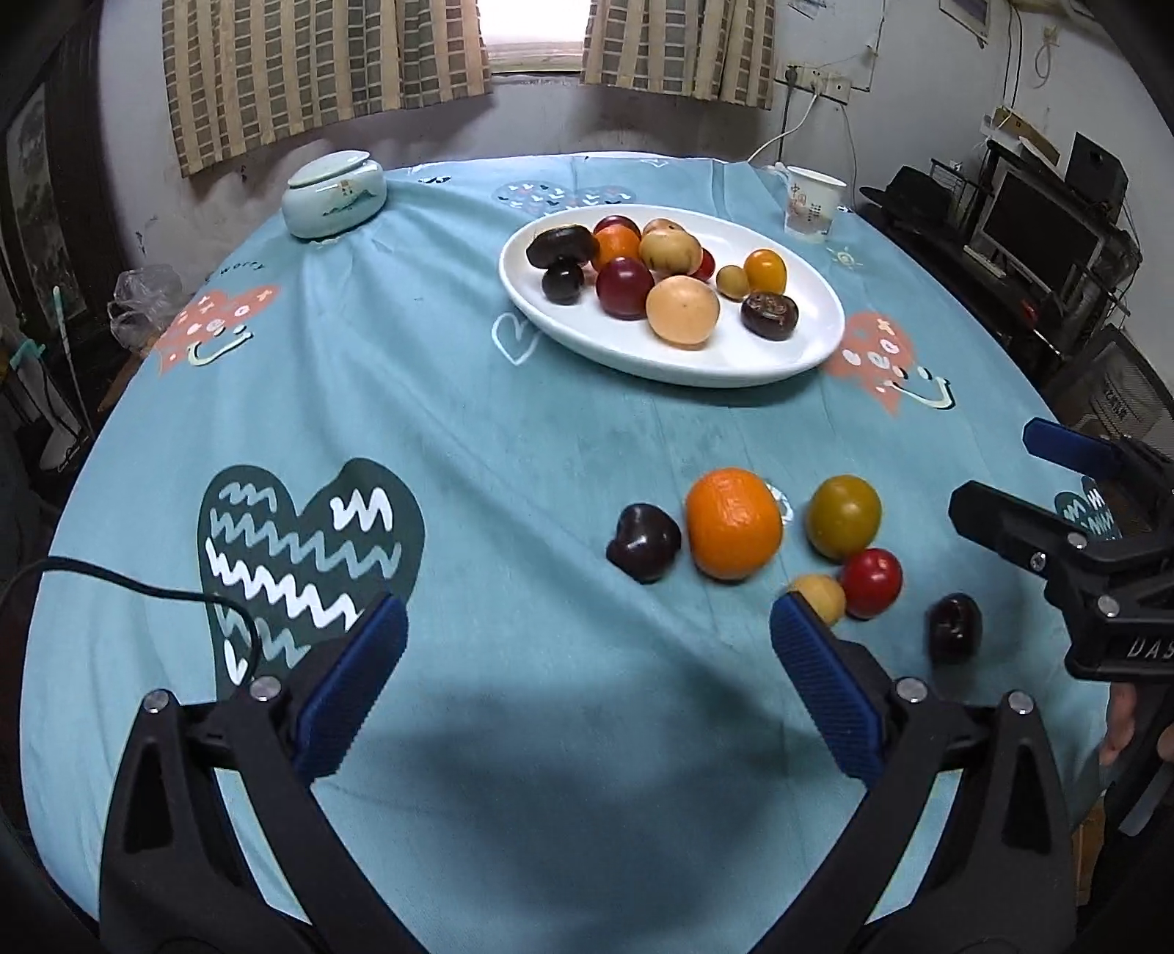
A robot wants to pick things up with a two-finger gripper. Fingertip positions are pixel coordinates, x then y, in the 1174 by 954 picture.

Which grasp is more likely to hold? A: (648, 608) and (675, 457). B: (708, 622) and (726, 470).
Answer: B

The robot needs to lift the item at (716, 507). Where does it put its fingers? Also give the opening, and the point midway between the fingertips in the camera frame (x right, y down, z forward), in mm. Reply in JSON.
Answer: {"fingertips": [[638, 539], [797, 535]], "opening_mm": 75, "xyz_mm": [59, 32, 189]}

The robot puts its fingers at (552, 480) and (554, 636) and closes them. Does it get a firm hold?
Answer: No

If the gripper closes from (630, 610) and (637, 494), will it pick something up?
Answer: Yes

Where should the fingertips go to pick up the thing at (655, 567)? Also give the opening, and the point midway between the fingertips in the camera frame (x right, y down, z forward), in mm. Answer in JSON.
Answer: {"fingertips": [[631, 477], [652, 633]], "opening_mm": 76, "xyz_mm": [23, 36, 190]}

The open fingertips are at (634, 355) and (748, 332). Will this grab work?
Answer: No

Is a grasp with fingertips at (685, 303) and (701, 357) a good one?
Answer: Yes

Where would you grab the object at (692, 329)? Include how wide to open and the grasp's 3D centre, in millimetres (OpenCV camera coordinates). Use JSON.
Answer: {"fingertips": [[621, 340], [732, 316]], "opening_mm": 88, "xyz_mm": [60, -90, 278]}

